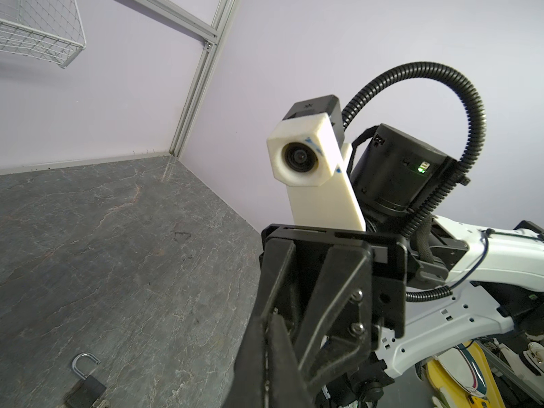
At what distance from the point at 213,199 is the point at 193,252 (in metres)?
0.236

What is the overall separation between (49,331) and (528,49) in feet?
3.205

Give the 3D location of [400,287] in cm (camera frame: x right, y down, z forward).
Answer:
(8.0, 4.8, 14.8)

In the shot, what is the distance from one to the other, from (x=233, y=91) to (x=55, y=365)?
713 millimetres

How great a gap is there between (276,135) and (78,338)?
403 millimetres

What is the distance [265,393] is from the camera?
0.210 feet

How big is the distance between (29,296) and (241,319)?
13.73 inches

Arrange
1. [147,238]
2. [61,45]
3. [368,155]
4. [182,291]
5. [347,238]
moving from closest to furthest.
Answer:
[347,238], [368,155], [61,45], [182,291], [147,238]

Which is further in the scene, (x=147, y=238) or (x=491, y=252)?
(x=147, y=238)

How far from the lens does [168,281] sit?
456mm

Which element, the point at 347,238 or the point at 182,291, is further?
the point at 182,291

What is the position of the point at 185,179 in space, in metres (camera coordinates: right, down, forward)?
(-0.288, -0.076, 0.744)

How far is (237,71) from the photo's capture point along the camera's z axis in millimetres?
710

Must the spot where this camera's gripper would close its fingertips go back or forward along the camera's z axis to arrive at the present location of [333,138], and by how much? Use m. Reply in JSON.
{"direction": "forward", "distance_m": 0.029}

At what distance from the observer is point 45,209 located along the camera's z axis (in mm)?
423

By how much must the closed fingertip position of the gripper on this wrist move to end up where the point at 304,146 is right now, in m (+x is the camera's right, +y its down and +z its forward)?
(0.022, -0.080, 0.033)

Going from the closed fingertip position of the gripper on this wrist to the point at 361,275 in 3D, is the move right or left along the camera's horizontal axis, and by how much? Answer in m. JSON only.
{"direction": "right", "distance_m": 0.053}

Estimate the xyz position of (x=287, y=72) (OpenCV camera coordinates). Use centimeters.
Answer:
(4.3, -35.6, 66.2)

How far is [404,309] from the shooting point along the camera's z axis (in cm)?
14.9

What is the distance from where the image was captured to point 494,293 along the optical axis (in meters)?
0.369

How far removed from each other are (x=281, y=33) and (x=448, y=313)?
713mm

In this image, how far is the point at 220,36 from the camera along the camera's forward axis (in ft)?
2.252

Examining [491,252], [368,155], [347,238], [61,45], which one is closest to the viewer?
[347,238]

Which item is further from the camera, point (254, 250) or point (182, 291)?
point (254, 250)

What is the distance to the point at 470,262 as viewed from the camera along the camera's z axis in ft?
0.839

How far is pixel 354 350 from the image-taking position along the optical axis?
0.429 ft

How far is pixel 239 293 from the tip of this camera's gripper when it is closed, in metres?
0.466
